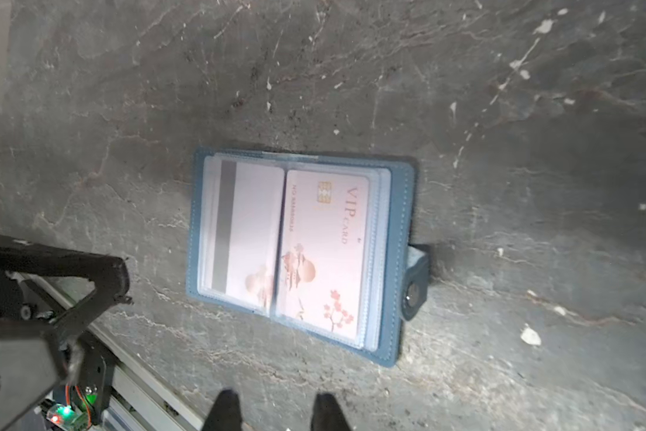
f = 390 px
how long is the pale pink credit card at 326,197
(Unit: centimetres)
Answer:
At full length, the pale pink credit card at 326,197 measures close to 8.6 cm.
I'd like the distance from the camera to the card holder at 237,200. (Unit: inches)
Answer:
Relative to the camera, the card holder at 237,200 sits at a depth of 10.6 in.
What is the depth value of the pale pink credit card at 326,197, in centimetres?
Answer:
Seen from the camera, the pale pink credit card at 326,197 lies at a depth of 23.1 cm.
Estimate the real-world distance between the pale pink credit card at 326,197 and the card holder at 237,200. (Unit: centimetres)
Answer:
The 3D distance between the pale pink credit card at 326,197 and the card holder at 237,200 comes to 6.8 cm.
